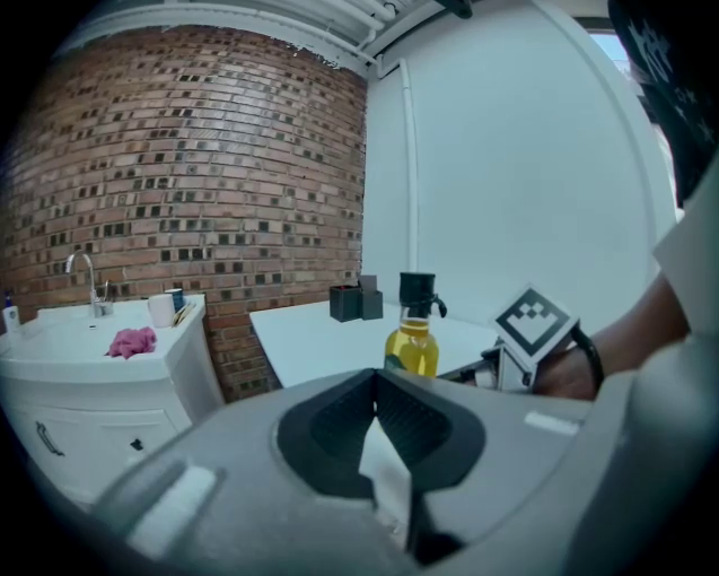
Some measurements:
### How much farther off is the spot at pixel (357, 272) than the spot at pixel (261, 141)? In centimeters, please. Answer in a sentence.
From the viewpoint, the spot at pixel (357, 272) is farther than the spot at pixel (261, 141) by approximately 45.4 cm.

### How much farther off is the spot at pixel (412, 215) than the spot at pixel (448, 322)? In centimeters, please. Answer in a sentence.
From the viewpoint, the spot at pixel (412, 215) is farther than the spot at pixel (448, 322) by approximately 12.9 cm.

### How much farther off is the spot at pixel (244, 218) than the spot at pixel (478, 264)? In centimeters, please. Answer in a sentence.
From the viewpoint, the spot at pixel (244, 218) is farther than the spot at pixel (478, 264) by approximately 9.4 cm.

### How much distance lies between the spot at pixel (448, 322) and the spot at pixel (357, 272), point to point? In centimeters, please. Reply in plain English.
Straight-line distance, the spot at pixel (448, 322) to the spot at pixel (357, 272): 61.7 cm.

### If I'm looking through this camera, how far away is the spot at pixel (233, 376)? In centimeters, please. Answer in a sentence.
The spot at pixel (233, 376) appears at a camera distance of 67.0 cm.

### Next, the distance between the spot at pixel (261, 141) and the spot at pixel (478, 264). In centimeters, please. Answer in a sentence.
Between the spot at pixel (261, 141) and the spot at pixel (478, 264), the distance is 107.8 cm.

